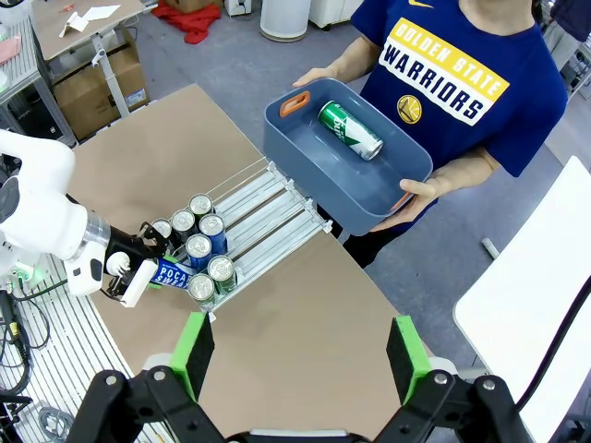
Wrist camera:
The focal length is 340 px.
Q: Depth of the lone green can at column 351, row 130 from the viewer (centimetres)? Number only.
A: 66.4
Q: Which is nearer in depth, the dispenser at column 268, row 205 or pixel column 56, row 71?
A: dispenser at column 268, row 205
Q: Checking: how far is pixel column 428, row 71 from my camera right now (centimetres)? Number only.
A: 59.0
